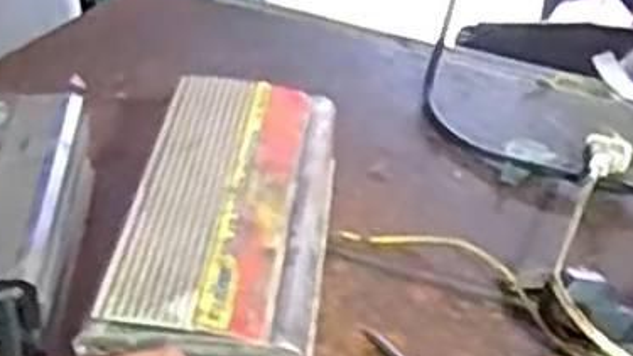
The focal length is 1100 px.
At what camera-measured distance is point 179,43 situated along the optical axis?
776mm

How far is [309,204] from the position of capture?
52.6 centimetres

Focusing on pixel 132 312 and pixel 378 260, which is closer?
pixel 132 312

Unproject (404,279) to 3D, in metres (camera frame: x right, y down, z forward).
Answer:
(0.045, 0.052, 0.564)

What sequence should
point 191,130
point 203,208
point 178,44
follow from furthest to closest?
1. point 178,44
2. point 191,130
3. point 203,208

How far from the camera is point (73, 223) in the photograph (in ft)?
1.840

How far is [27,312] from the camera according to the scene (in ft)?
1.573

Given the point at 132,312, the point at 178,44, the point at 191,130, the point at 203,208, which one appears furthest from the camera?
the point at 178,44

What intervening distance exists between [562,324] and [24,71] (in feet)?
1.336

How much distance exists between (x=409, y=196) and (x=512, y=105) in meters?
0.136

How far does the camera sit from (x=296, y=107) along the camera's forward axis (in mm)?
595

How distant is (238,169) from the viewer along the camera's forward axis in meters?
0.531

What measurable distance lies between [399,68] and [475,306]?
0.250m

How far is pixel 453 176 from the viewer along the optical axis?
650 mm

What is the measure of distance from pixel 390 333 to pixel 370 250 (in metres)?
0.069

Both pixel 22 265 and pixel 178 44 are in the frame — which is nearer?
pixel 22 265

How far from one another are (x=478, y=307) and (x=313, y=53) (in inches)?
11.11

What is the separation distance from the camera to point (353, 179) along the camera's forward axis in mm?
639

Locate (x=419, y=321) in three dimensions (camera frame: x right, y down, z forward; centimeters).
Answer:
(5.1, 7.1, 53.6)

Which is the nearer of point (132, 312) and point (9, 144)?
point (132, 312)

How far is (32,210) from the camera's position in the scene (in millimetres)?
512

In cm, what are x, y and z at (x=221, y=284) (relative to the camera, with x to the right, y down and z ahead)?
(-3.9, 4.4, 45.8)
